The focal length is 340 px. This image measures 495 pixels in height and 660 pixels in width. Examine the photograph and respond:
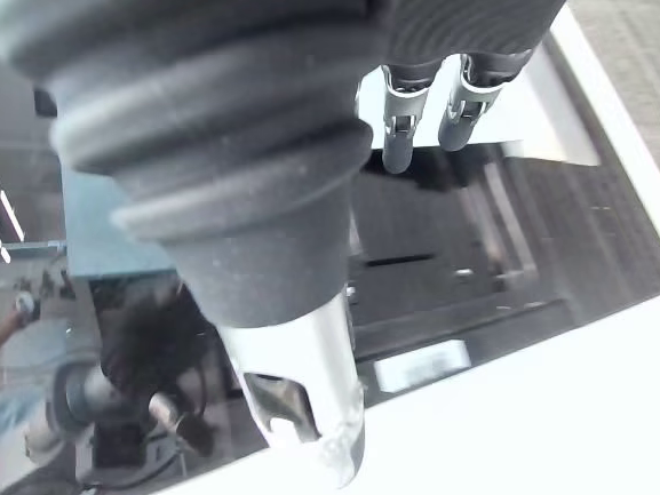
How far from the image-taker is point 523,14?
7.8 centimetres

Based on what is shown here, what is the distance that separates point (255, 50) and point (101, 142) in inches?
0.92

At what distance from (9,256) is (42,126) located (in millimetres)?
35

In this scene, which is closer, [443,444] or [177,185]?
[177,185]

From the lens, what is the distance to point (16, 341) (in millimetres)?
77

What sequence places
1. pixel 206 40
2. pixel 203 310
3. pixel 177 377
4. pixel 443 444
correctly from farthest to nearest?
1. pixel 443 444
2. pixel 177 377
3. pixel 203 310
4. pixel 206 40

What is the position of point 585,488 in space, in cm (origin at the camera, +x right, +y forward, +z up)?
(11.9, 15.8, -11.3)

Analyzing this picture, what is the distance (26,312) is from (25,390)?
0.061ft

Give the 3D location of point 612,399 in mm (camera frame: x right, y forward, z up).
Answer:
(141, 174, -76)

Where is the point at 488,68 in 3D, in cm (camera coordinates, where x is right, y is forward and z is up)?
(5.1, 11.9, 5.8)

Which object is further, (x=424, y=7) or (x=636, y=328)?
(x=636, y=328)

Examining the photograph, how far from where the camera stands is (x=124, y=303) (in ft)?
0.269

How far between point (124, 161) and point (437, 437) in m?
0.157

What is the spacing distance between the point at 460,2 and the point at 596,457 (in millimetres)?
202

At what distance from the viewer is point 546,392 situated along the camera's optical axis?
6.59 inches

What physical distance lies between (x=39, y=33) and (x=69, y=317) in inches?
2.65

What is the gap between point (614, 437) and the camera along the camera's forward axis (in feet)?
0.552

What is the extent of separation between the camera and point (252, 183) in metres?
0.046

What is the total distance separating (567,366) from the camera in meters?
0.174

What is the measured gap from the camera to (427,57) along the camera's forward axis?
7.7 centimetres

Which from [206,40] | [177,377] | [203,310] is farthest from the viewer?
[177,377]

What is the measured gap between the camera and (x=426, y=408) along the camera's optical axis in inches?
5.85

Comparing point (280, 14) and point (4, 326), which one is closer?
point (280, 14)
